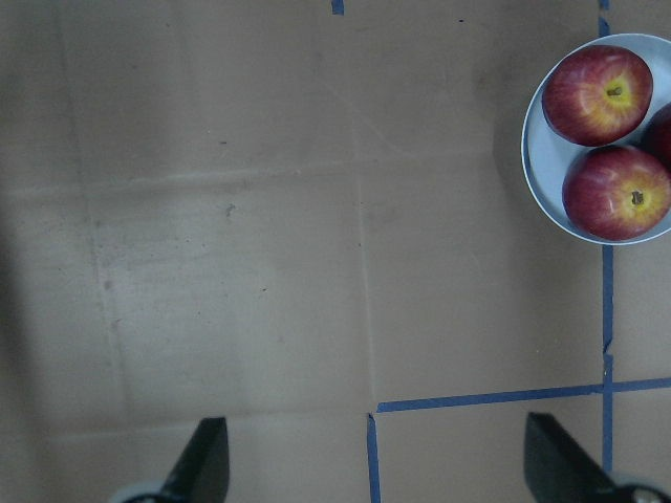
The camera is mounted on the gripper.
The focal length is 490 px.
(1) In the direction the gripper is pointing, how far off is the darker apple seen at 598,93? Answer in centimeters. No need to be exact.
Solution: About 23 cm along the axis.
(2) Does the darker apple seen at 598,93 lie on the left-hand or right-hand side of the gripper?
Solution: Right, judging by the image.
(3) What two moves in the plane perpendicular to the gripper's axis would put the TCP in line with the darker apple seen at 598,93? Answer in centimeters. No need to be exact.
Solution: Move the gripper 18 cm to the right and 16 cm up.
